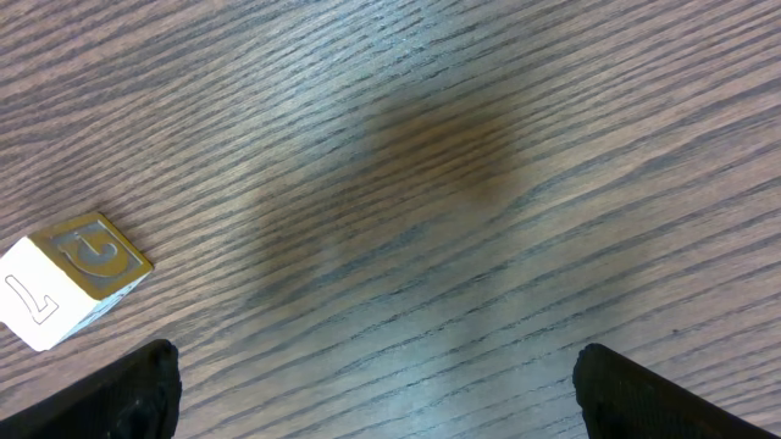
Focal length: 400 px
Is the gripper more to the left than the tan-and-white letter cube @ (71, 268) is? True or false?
false
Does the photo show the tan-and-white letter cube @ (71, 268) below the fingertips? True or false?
false
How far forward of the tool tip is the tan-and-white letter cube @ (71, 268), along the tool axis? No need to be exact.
0.03 m
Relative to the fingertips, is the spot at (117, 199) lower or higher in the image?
higher
